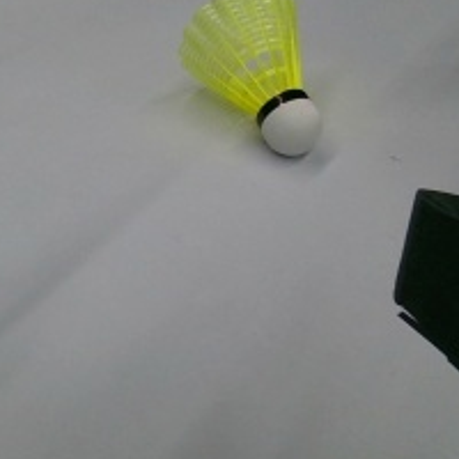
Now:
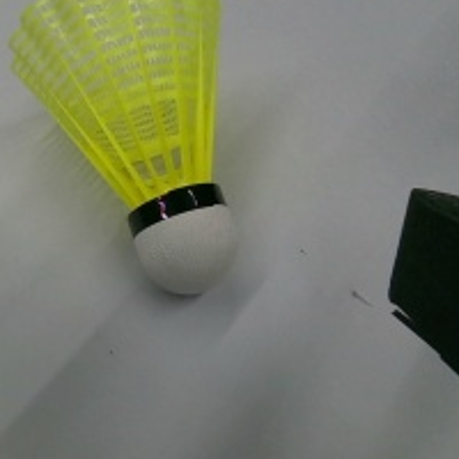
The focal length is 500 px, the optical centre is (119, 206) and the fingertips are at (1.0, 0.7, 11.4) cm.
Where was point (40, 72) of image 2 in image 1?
[202, 44]
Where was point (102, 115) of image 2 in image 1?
[241, 58]
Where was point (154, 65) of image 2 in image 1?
[270, 32]
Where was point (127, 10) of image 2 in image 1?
[254, 6]
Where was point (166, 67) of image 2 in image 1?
[275, 33]
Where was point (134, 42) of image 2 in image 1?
[258, 21]
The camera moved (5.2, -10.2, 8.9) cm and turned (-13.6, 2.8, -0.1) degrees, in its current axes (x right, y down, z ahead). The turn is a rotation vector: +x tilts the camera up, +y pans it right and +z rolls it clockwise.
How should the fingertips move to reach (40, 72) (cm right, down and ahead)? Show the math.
Match in image 1: (202, 44)
Lens distortion: small
With the camera's turn undone = (202, 44) rotated by (13.6, -2.8, 0.1) degrees = (185, -99)
Parallax in y = -99 − 72 = -171 px
Pixels from centre = -99 − 206 = -305 px
Depth = (focal length × move down − pixels from centre × move ahead) ÷ parallax = (500 × (-10.2) − (-305) × 8.9) ÷ (-171) = (-5100 − (-2714.5)) ÷ (-171) = -2385.5 ÷ (-171) = 14.0 cm
Right of the camera = (x − centre x) × depth ÷ focal length = (40 − 119) × 14.0 ÷ 500 = -2.2 cm
Down from the camera = (y − centre y) × depth ÷ focal length = (72 − 206) × 14.0 ÷ 500 = -3.8 cm
From the fingertips = (right, down, depth) − fingertips = (-2.2, -3.8, 14.0) − (1.0, 0.7, 11.4) = (-3.2, -4.5, 2.6) cm
Is that point where the fingertips would close? no
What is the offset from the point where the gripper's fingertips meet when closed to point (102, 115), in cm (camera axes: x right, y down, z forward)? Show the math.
Match in image 1: (241, 58)
Lens distortion: small
With the camera's turn undone = (241, 58) rotated by (13.6, -2.8, 0.1) degrees = (227, -81)
Parallax in y = -81 − 115 = -196 px
Pixels from centre = -81 − 206 = -287 px
Depth = (focal length × move down − pixels from centre × move ahead) ÷ parallax = (500 × (-10.2) − (-287) × 8.9) ÷ (-196) = (-5100 − (-2554.3)) ÷ (-196) = -2545.7 ÷ (-196) = 13.0 cm
Right of the camera = (x − centre x) × depth ÷ focal length = (102 − 119) × 13.0 ÷ 500 = -0.4 cm
Down from the camera = (y − centre y) × depth ÷ focal length = (115 − 206) × 13.0 ÷ 500 = -2.4 cm
From the fingertips = (right, down, depth) − fingertips = (-0.4, -2.4, 13.0) − (1.0, 0.7, 11.4) = (-1.4, -3.1, 1.6) cm
Is that point where the fingertips would close? no
